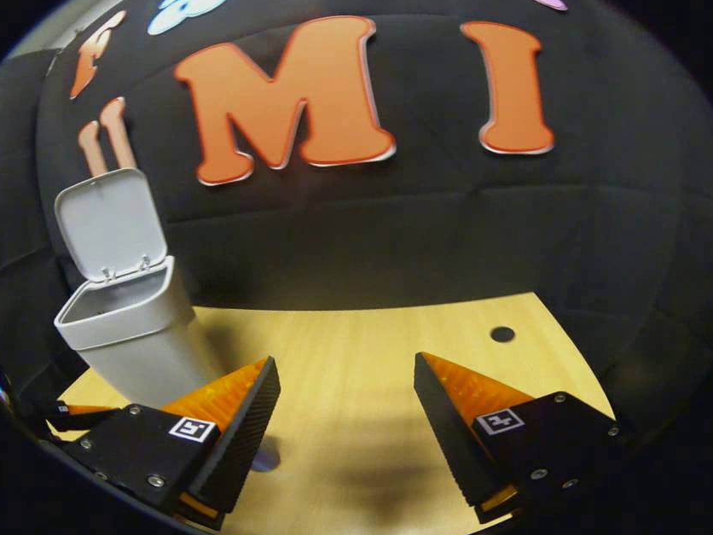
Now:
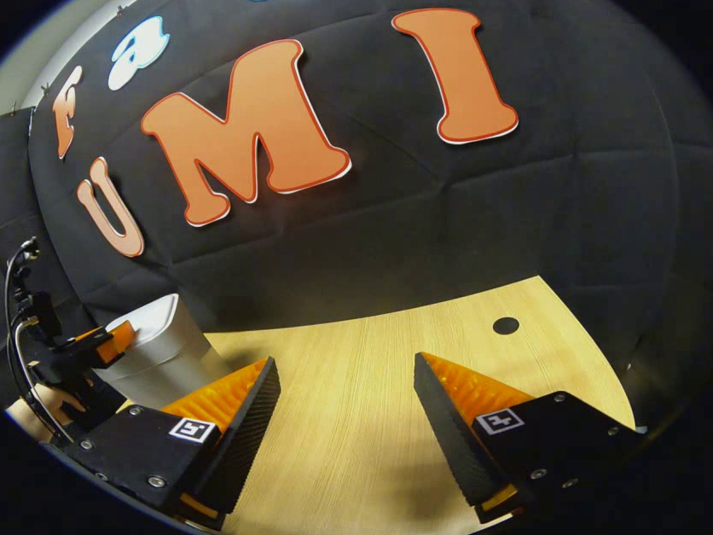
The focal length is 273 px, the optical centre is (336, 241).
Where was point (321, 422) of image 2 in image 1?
[309, 414]
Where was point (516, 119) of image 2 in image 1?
[551, 141]
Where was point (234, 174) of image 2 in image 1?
[266, 136]
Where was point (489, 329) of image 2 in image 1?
[487, 336]
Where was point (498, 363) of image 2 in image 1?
[495, 368]
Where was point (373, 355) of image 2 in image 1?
[369, 348]
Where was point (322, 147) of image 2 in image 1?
[369, 126]
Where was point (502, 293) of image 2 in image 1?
[499, 304]
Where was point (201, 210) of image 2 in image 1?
[218, 168]
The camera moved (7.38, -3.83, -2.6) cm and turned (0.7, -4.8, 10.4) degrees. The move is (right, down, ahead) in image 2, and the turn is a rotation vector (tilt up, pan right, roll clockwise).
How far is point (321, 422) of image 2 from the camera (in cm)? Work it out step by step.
Same point in image 1: (309, 414)
Lens distortion: too large to triangulate
Depth by eye: about 39.1 cm
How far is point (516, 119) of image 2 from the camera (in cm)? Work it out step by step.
Same point in image 1: (551, 141)
Lens distortion: too large to triangulate
Depth by eye: about 38.0 cm
